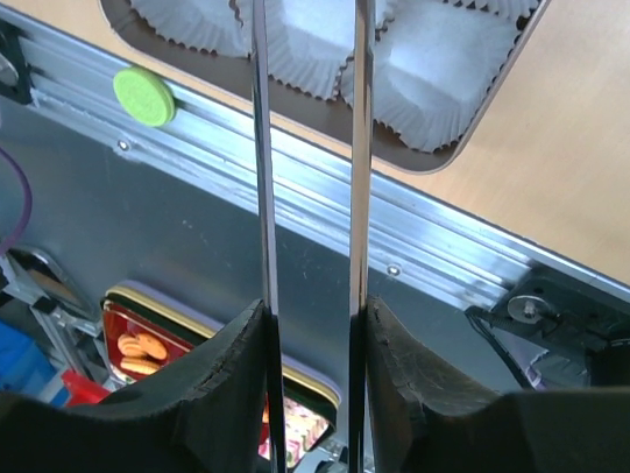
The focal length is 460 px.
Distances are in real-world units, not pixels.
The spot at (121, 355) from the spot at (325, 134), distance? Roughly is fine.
50 centimeters
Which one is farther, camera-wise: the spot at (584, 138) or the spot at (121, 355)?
The spot at (121, 355)
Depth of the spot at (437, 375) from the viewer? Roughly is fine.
8 centimeters
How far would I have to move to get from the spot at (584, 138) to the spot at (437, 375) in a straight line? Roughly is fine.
20 centimeters
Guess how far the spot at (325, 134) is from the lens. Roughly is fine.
22 centimeters
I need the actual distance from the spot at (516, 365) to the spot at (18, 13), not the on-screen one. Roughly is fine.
45 centimeters
